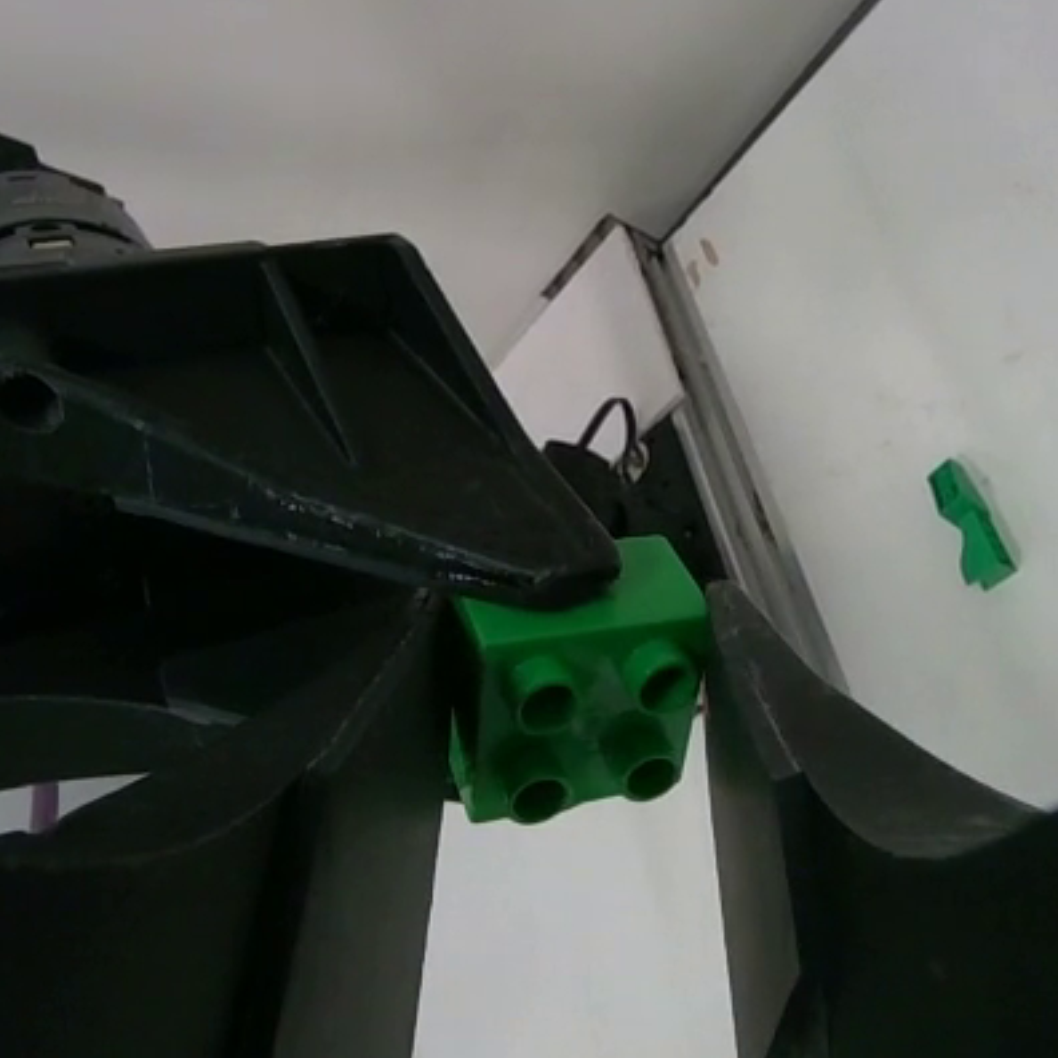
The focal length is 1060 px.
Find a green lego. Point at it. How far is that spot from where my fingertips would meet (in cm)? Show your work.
Where the fingertips would meet: pixel (582, 606), depth ≈ 14.9 cm
Green lego: pixel (984, 557), depth ≈ 48.3 cm
Forward = object depth − fingertip depth = 48.3 − 14.9 = 33.4 cm
Right of the fingertips ≈ 17.2 cm
Down from the fingertips ≈ 2.1 cm
Total distance = √(forward² + right² + down²) = √(33.4² + 17.2² + 2.1²) = 37.6 cm
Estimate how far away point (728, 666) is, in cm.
11.1
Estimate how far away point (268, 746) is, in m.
0.089
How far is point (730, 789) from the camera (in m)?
0.103
